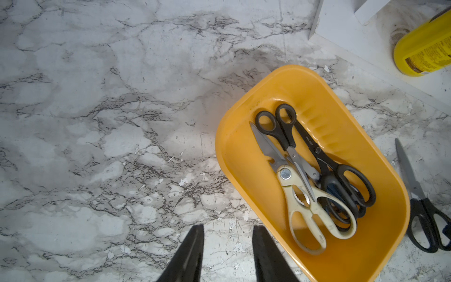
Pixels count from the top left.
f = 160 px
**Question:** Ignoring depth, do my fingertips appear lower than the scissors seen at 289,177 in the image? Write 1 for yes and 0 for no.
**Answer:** 1.

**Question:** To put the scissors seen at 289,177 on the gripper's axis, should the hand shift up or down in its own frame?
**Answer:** Move the gripper down.

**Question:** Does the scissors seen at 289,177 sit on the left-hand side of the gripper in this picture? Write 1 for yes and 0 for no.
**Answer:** 0

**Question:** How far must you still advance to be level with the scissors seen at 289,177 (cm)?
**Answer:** Close to 11.5 centimetres.

